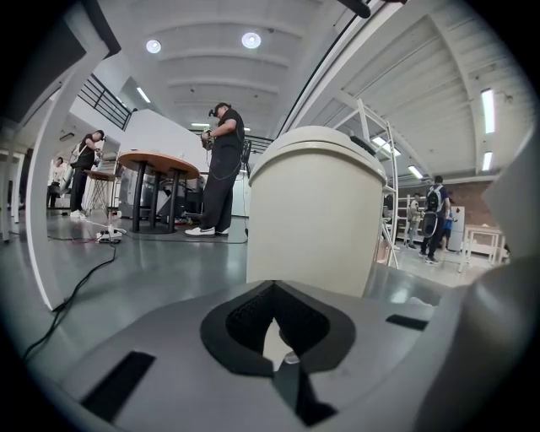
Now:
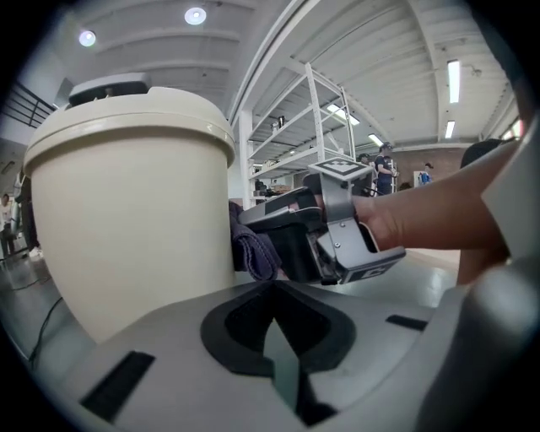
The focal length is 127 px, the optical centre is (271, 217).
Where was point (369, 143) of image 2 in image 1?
[409, 174]
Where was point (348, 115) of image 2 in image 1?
[392, 148]
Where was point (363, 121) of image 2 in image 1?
[404, 152]
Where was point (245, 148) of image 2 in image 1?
hidden
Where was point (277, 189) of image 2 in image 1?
hidden
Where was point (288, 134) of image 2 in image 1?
hidden
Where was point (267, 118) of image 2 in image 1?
hidden
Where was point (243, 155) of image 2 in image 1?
hidden
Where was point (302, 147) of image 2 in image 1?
hidden
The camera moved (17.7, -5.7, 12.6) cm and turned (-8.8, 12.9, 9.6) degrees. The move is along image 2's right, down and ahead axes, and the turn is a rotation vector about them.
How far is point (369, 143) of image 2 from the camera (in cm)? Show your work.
Same point in image 1: (409, 174)
Lens distortion: too large to triangulate
Estimated depth ~ 410.8 cm
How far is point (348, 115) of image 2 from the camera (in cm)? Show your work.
Same point in image 1: (392, 148)
Lens distortion: too large to triangulate
Estimated depth ~ 111.4 cm
